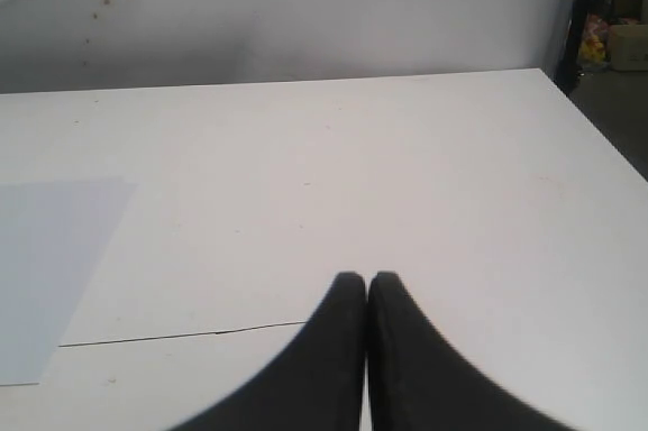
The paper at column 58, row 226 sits 0.401 metres from the gripper's fingertips.
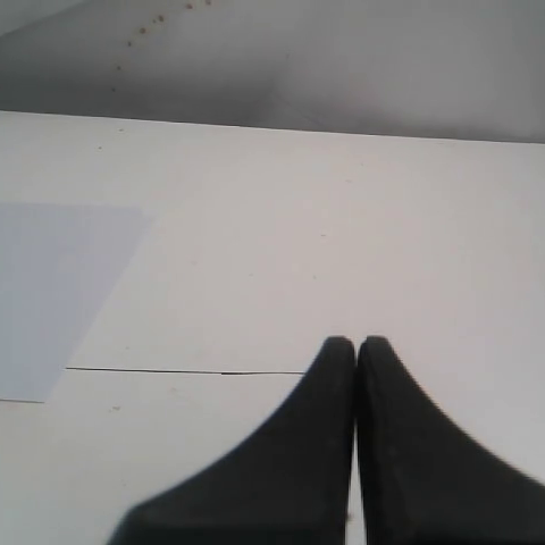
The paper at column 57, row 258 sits 0.390 metres from the gripper's fingertips.
